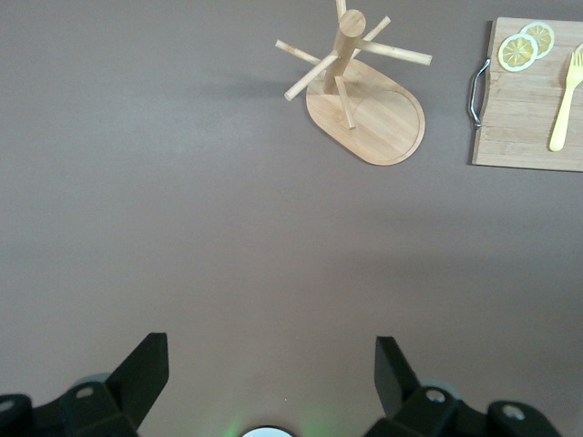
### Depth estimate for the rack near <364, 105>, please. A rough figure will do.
24 in.

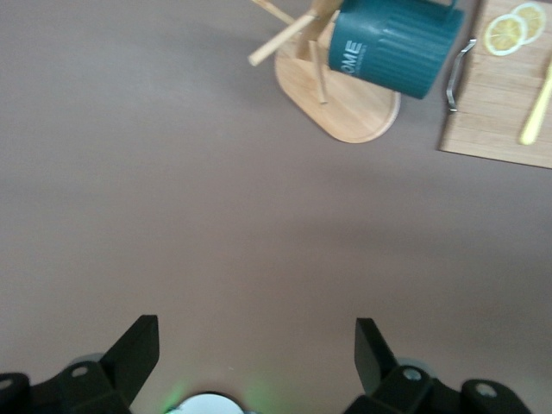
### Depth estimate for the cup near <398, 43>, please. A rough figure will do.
11 in.

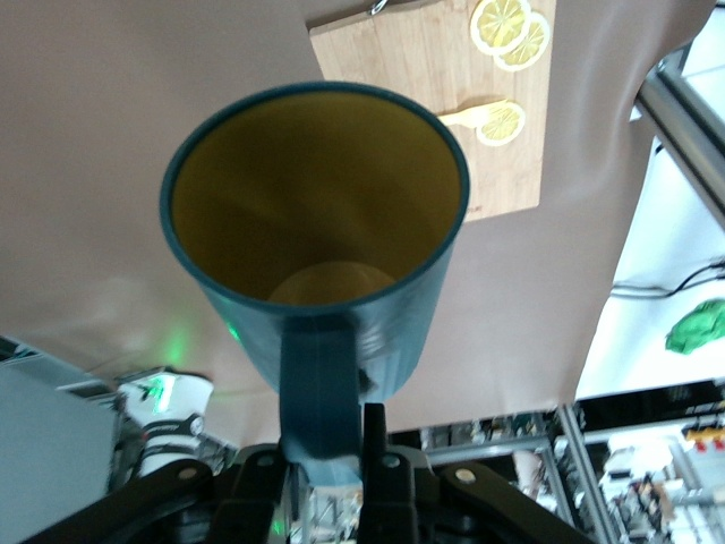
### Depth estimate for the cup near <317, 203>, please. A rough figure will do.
7 in.

